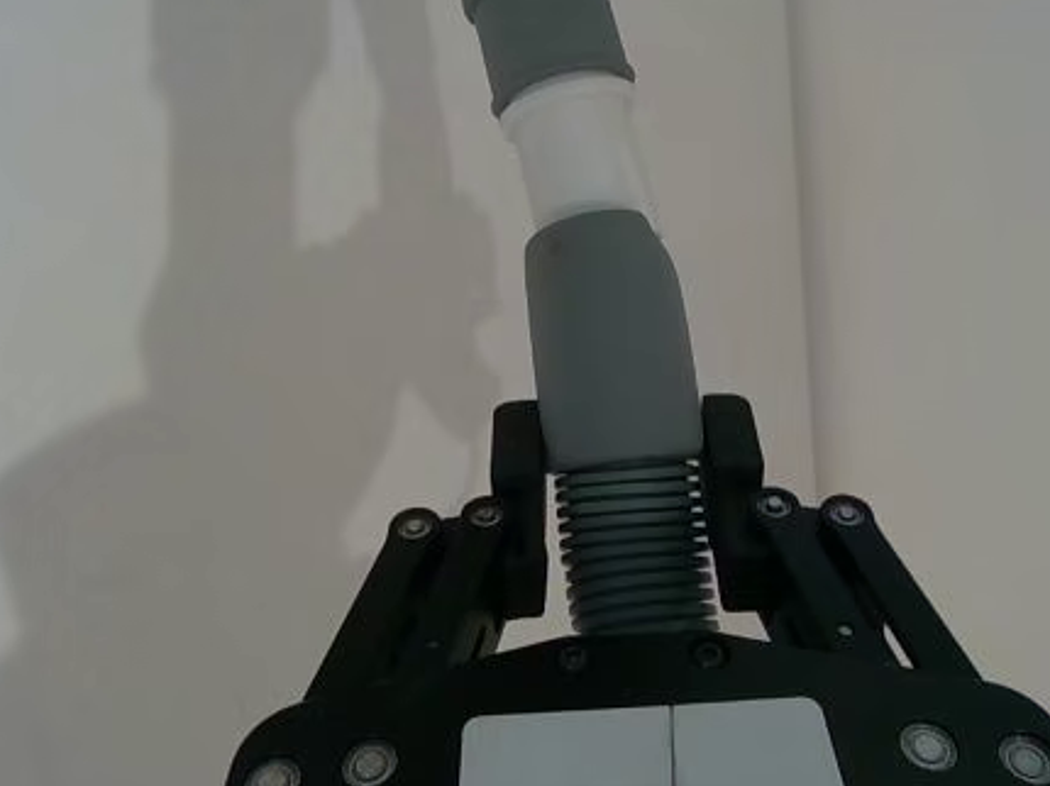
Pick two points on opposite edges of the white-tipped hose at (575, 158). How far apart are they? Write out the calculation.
Real span ≈ 2.3 cm
Endpoints: (563, 79), (584, 211)
Span in pixels = √((584 − 563)² + (211 − 79)²) = 134 px
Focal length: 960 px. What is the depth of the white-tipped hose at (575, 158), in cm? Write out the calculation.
Distance from the camera = focal length × real span ÷ span in pixels = 960 × 2.3 ÷ 134 = 16.5 cm
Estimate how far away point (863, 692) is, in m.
0.113
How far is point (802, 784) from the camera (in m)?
0.103
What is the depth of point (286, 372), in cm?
26.6
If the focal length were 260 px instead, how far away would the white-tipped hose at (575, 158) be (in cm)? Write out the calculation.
Distance from the camera = focal length × real span ÷ span in pixels = 260 × 2.3 ÷ 134 = 4.5 cm
